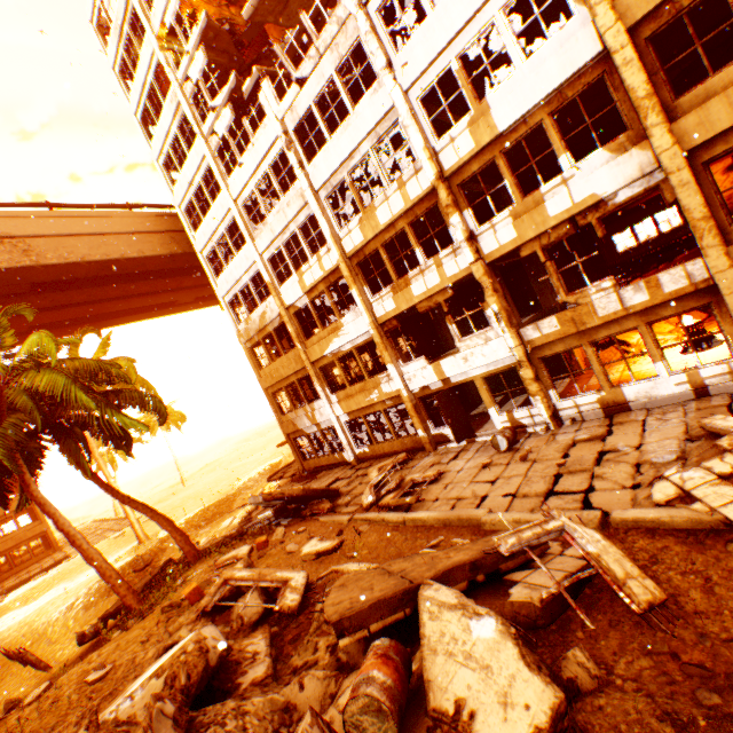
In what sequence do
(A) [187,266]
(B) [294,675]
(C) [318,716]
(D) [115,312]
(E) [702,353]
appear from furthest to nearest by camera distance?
1. (D) [115,312]
2. (A) [187,266]
3. (E) [702,353]
4. (B) [294,675]
5. (C) [318,716]

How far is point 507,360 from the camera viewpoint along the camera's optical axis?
12219 millimetres

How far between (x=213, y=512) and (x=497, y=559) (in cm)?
2574

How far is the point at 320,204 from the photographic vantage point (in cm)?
1500

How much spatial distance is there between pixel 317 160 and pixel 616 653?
16250mm

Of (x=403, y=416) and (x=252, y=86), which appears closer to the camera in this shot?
(x=252, y=86)

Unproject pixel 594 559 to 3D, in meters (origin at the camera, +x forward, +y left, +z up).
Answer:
(4.93, -3.08, -2.60)

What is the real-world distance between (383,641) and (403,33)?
17.7m

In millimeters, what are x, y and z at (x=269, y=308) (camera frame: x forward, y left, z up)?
(19297, 5096, 3045)

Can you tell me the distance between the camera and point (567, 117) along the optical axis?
12078 mm

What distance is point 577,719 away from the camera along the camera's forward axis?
12.0 ft

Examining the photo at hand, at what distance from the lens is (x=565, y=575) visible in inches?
211

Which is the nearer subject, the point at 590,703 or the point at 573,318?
the point at 590,703

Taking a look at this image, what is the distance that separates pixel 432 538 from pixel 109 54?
30725mm

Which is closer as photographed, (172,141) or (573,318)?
(573,318)

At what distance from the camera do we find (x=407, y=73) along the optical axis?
1133 cm

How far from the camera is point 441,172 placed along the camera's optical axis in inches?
456

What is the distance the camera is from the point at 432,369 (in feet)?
46.1

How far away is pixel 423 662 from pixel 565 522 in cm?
278

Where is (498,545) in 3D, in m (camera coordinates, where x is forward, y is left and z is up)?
(4.85, -1.75, -2.37)

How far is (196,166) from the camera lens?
19.5 metres

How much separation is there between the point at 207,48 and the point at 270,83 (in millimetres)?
5278

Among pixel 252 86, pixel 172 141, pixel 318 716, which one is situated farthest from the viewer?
pixel 172 141
